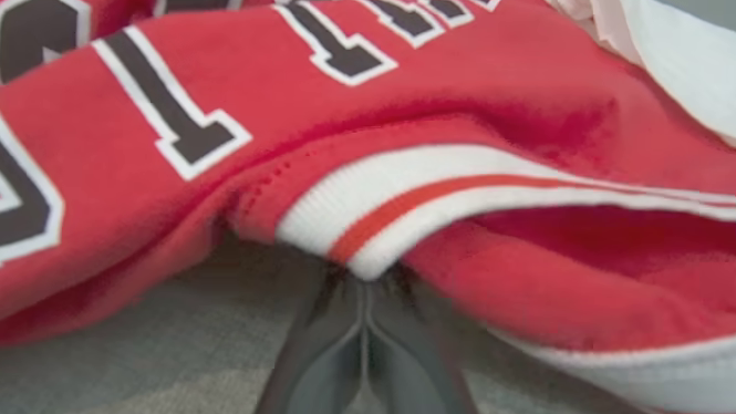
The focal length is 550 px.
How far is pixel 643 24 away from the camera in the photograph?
0.171 metres

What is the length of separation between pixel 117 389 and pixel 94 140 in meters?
0.058

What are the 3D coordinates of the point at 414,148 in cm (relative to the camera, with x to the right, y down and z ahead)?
(0.8, -1.0, 9.9)

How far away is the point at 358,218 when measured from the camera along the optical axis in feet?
0.289

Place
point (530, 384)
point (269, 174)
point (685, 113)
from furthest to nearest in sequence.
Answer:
1. point (685, 113)
2. point (530, 384)
3. point (269, 174)

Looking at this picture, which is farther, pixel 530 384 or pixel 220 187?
pixel 530 384

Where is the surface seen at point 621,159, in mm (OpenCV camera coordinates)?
(62, -11, 135)

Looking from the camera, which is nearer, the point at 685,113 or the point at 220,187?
the point at 220,187

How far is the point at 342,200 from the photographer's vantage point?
9.0 cm

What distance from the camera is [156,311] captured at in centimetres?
13.3

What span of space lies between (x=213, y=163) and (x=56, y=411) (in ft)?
0.229

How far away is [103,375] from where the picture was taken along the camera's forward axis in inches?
4.79

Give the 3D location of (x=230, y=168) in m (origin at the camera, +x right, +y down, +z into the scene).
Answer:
(-0.024, -0.007, 0.095)

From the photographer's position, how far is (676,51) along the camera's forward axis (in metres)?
0.167

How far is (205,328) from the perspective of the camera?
0.425 ft

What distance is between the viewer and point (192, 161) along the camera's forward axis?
0.314 feet

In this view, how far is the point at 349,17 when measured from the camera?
0.402 feet

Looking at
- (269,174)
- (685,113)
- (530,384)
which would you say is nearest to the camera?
(269,174)

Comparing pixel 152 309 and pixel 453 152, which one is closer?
pixel 453 152

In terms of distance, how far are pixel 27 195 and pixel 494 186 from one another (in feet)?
0.266

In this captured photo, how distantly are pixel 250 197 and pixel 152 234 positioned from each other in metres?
0.019

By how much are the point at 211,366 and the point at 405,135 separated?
0.068 metres
